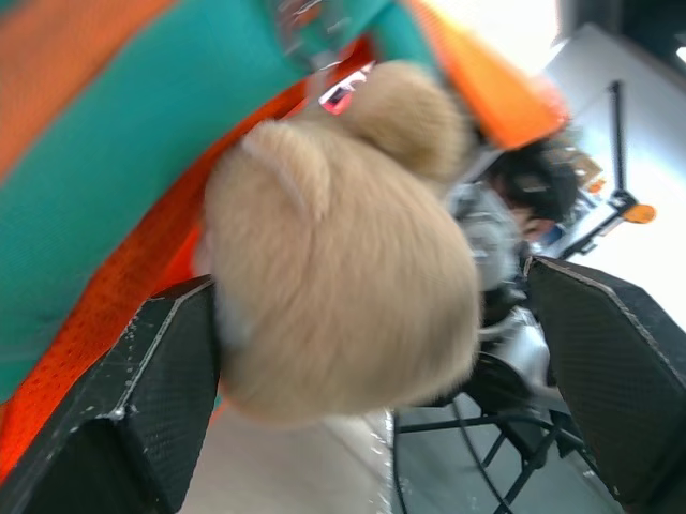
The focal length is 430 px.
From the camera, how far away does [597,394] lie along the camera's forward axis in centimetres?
7.3

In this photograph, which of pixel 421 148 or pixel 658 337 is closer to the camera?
pixel 658 337

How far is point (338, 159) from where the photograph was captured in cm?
8.9

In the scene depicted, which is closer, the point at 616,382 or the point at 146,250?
the point at 616,382

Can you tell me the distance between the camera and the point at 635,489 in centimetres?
6.4

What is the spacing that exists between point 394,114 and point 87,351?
89 mm

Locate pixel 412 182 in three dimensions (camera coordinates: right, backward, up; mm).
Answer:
(16, -95, 17)

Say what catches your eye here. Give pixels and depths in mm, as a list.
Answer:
- plush toy [343,258]: 83 mm

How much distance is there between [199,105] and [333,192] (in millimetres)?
30

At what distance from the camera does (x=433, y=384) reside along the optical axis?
3.76 inches

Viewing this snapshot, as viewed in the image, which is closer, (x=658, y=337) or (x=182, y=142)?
(x=658, y=337)

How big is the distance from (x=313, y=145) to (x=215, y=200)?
0.023 metres

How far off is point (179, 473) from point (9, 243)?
4.9 cm

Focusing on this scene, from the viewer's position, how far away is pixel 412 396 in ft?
0.310

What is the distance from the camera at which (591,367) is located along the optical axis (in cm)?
7.5

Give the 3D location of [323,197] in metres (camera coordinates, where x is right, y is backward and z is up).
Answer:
(-0.004, -0.084, 0.012)

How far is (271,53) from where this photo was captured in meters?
0.082

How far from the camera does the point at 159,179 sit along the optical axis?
3.31 inches
